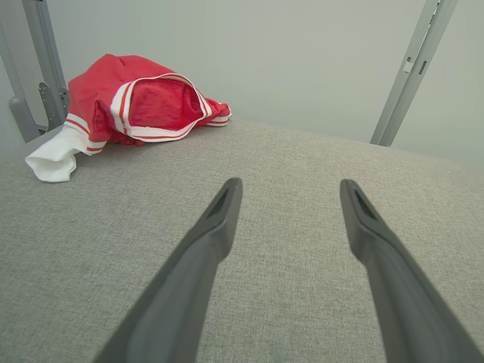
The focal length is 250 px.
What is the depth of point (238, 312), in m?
0.175
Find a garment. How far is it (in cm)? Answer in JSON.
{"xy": [138, 104], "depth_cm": 30.0}
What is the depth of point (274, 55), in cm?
66.1
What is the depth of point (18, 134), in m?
0.651
